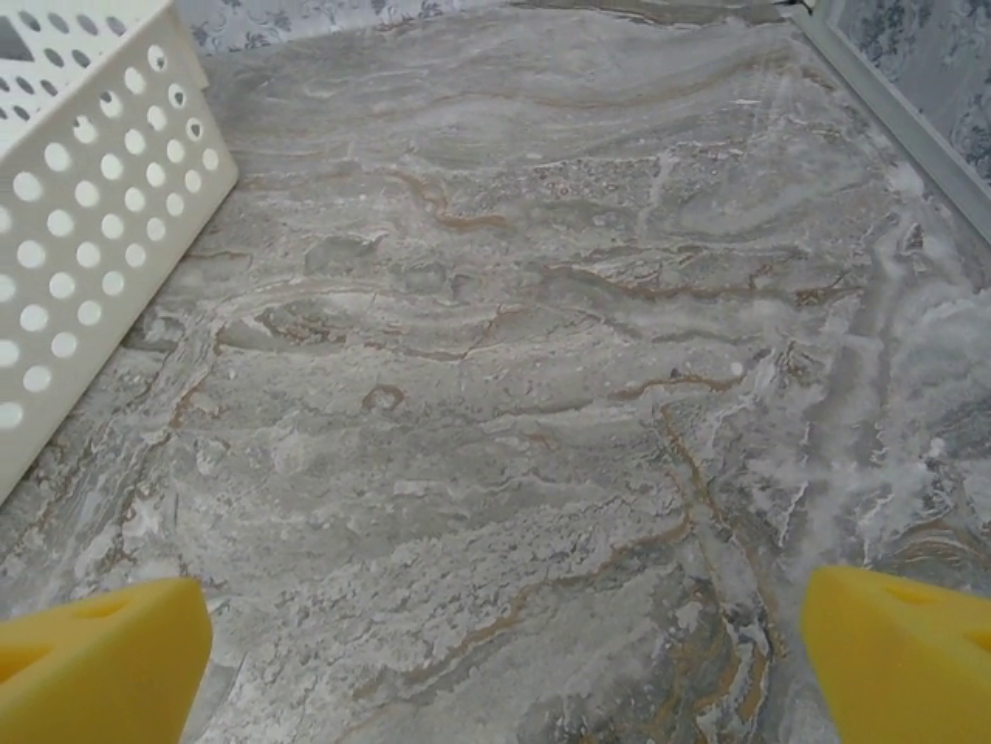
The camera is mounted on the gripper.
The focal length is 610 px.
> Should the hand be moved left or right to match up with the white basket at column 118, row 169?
Left
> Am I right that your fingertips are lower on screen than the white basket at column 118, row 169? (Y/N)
Y
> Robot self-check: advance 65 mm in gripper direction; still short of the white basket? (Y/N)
Y
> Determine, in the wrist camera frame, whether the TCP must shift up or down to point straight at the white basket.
Up
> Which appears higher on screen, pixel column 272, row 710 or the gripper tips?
The gripper tips
